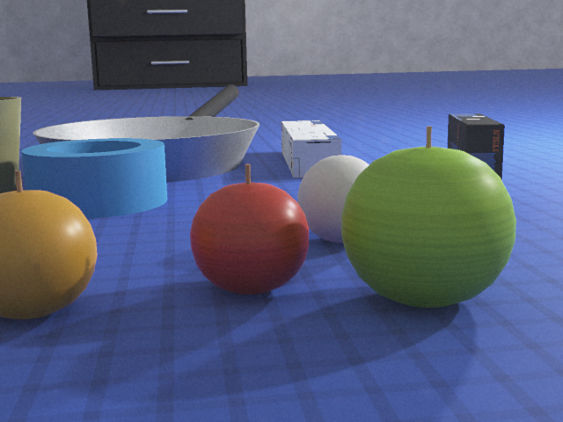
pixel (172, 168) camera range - 670 millimeters
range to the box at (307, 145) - 678 millimeters
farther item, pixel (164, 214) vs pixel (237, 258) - pixel (164, 214)
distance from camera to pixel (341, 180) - 424 millimeters
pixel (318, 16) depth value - 3461 millimeters
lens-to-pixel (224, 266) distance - 337 millimeters
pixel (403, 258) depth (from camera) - 305 millimeters
